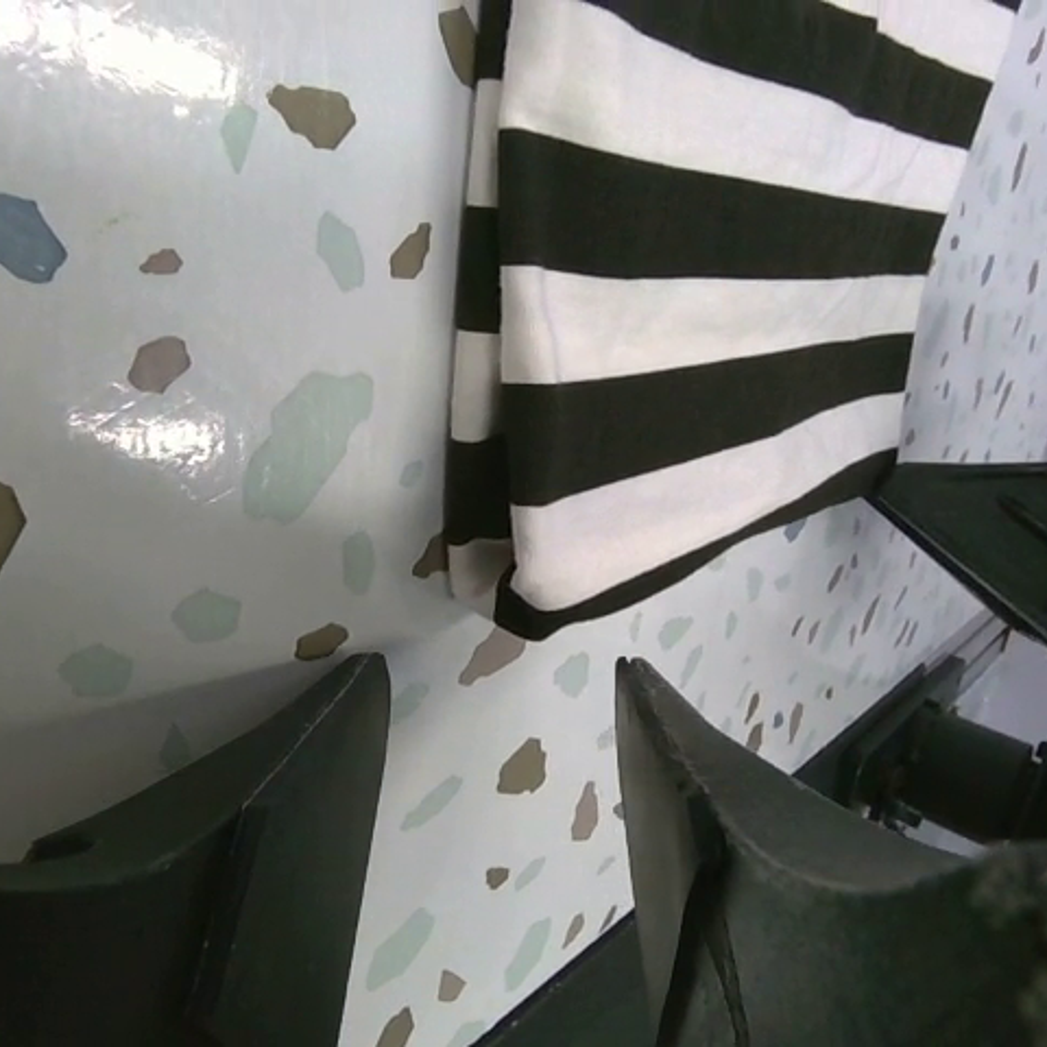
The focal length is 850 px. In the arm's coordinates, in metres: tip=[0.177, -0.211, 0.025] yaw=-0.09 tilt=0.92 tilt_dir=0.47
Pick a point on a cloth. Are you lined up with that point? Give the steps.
Cloth: at (712, 184)
Spot straight below the gripper: (423, 633)
Gap right in the image ≈ 0.066 m
Gap up in the image ≈ 0.078 m
Image right, in the arm's axes = (cos(yaw), sin(yaw)) = (cos(-0.09), sin(-0.09)) = (0.996, -0.090)
Image up, in the arm's axes = (-sin(yaw), cos(yaw)) = (0.090, 0.996)
Move = gap right * image right + gap up * image up = 0.066 * (0.996, -0.090) + 0.078 * (0.090, 0.996) = (0.073, 0.072) m
New position = tip + move = (0.177, -0.211) + (0.073, 0.072) = (0.250, -0.139) m
Length of the move = sqrt(0.073^2 + 0.072^2) = 0.103 m
Lined up (within 0.02 m)? 0.103 >= 0.02, so no
